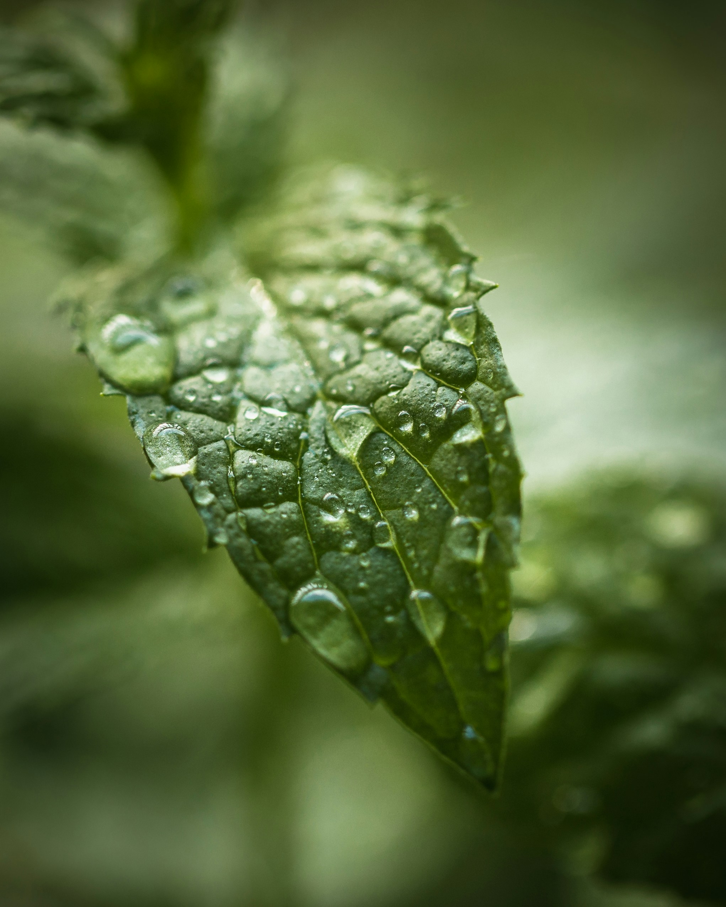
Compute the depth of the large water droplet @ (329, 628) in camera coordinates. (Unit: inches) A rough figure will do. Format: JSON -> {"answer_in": 3}
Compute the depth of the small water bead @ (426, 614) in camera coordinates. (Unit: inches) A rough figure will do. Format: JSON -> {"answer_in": 3}
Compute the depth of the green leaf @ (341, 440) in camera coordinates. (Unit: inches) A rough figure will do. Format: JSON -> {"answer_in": 3}
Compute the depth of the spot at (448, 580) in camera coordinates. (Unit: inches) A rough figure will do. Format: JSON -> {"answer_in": 3}
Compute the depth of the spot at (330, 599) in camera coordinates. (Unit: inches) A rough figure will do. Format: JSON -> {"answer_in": 3}
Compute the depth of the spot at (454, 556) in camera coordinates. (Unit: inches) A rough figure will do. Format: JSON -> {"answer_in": 3}
